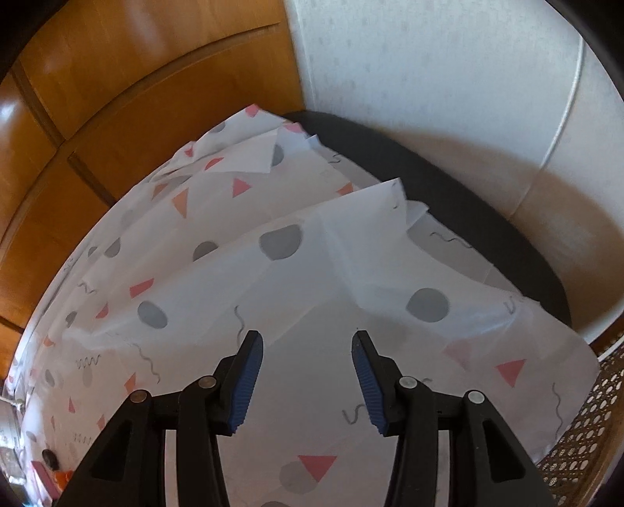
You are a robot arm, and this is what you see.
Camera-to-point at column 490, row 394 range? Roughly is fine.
Depth: 131 millimetres.

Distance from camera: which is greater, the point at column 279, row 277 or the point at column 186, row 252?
The point at column 186, row 252, by depth.

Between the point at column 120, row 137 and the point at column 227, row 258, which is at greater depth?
The point at column 120, row 137 is deeper.

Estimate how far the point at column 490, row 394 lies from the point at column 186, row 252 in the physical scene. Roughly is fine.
320 millimetres

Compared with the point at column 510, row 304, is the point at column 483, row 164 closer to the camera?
no

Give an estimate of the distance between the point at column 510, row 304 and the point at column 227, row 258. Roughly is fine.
219 millimetres

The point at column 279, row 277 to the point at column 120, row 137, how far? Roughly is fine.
Close to 319 millimetres.

